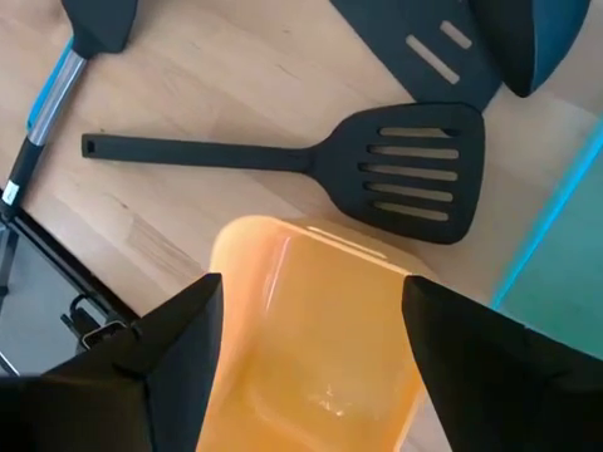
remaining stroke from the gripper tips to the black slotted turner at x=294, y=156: 19.6 cm
